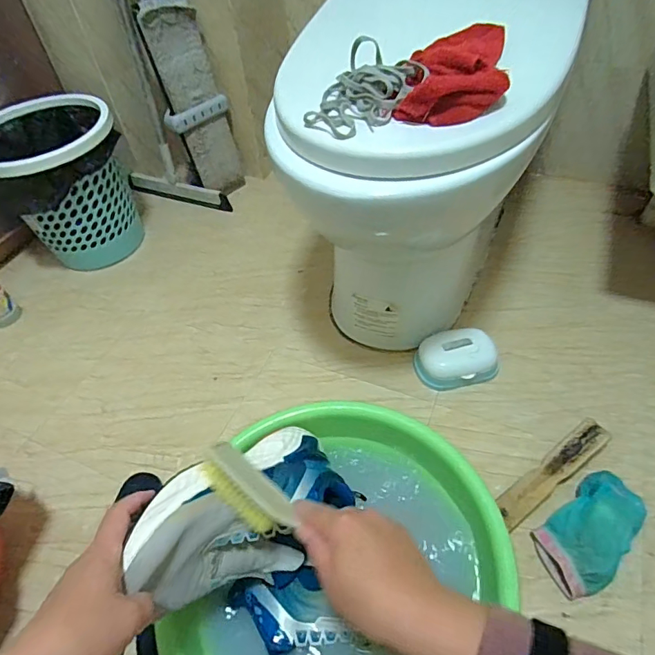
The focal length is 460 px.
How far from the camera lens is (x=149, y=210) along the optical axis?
3.581 feet

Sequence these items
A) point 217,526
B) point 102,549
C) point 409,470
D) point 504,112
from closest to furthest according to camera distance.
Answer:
point 102,549 < point 217,526 < point 504,112 < point 409,470

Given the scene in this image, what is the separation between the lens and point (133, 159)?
1.106 m

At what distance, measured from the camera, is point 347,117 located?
0.472m

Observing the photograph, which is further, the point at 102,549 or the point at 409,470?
the point at 409,470

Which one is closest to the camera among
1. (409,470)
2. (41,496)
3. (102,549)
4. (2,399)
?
(102,549)

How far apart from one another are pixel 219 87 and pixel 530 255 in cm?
76.8

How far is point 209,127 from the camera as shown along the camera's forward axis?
1023 mm

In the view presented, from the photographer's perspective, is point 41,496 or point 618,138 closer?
point 41,496

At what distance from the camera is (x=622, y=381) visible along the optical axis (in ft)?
2.425

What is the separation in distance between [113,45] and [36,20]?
14.1 centimetres

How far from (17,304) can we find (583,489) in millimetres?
1047

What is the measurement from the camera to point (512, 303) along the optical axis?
33.72 inches

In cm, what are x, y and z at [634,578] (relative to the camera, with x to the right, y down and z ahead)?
(38.1, 31.1, 56.8)

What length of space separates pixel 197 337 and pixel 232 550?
481 mm

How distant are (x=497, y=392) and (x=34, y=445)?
2.478ft

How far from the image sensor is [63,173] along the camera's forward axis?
2.679 feet

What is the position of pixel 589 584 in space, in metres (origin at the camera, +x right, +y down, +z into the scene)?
(0.310, 0.304, 0.542)

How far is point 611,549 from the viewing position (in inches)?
21.64

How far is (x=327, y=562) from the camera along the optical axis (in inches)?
14.06

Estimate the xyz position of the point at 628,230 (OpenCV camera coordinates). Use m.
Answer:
(0.636, -0.205, 0.967)

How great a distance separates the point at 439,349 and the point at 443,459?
23.3 centimetres
